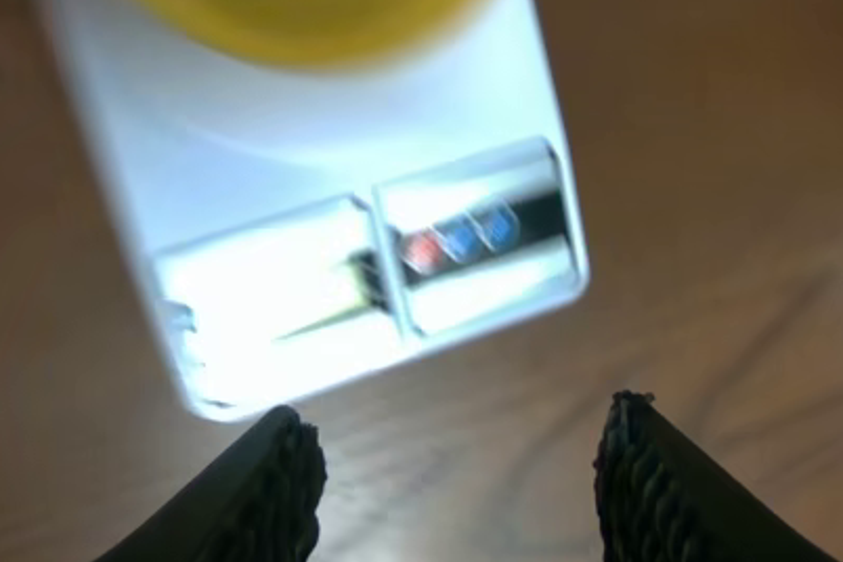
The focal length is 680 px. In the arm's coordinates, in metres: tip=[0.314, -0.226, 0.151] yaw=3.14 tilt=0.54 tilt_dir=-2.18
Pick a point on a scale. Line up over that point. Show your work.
Scale: pixel (344, 210)
Going straight down, the gripper lands at: (321, 294)
Error right in the image ≈ 0.007 m
Error up in the image ≈ 0.028 m
Image right, in the arm's axes = (cos(yaw), sin(yaw)) = (cos(3.14), sin(3.14)) = (-1.000, 0.002)
Image up, in the arm's axes = (-sin(yaw), cos(yaw)) = (-0.002, -1.000)
Move = error right × image right + error up × image up = 0.007 × (-1.000, 0.002) + 0.028 × (-0.002, -1.000) = (-0.007, -0.028) m
New position = tip + move = (0.314, -0.226) + (-0.007, -0.028) = (0.307, -0.254) m
Length of the move = √((-0.007)² + (-0.028)²) = 0.029 m
Lined up to begin with (within 0.02 m)? 0.029 ≥ 0.02, so no
